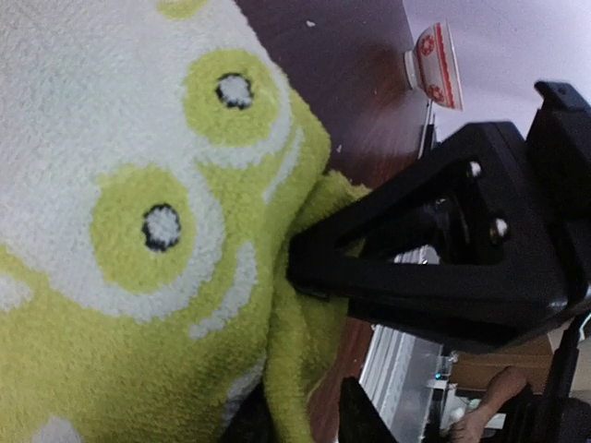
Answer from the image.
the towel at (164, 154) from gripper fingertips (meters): 0.083
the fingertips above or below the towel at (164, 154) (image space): below
